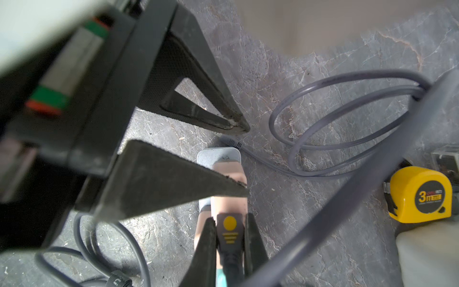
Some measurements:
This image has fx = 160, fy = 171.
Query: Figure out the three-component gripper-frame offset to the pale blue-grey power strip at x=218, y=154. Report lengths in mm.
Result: left: 8, up: 5 and forward: 72
